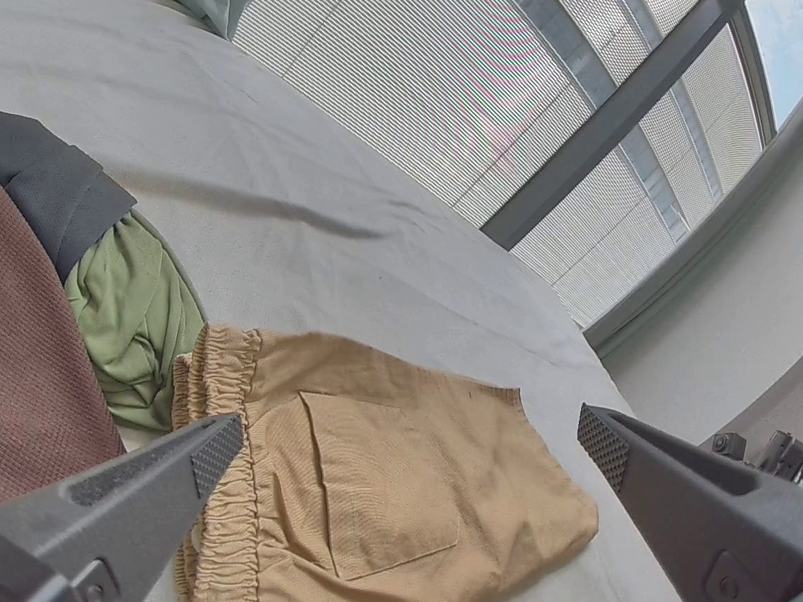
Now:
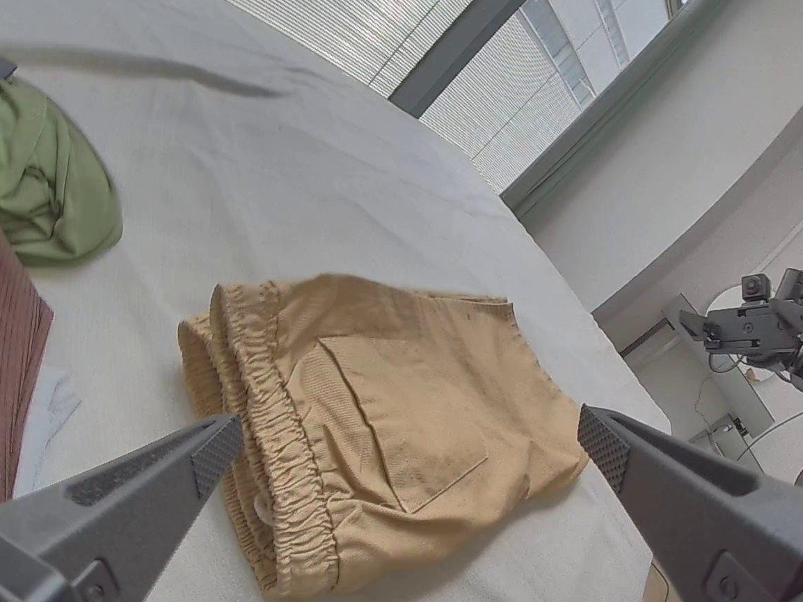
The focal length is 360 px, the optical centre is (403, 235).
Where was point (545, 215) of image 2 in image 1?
[633, 354]
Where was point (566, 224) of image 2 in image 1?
[654, 364]
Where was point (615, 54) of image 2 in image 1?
[708, 185]
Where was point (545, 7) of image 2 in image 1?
[641, 140]
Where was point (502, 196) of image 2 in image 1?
[586, 329]
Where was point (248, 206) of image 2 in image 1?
hidden
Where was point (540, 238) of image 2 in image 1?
[620, 373]
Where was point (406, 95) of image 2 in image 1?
[501, 224]
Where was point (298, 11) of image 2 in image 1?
[404, 135]
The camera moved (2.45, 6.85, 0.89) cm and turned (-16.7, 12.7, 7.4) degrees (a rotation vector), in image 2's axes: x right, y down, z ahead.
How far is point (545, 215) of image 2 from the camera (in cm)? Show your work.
In image 1: (633, 354)
Lens distortion: too large to triangulate
Estimated depth ~ 216.9 cm
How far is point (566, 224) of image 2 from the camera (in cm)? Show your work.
In image 1: (654, 364)
Lens distortion: too large to triangulate
Estimated depth ~ 208.7 cm
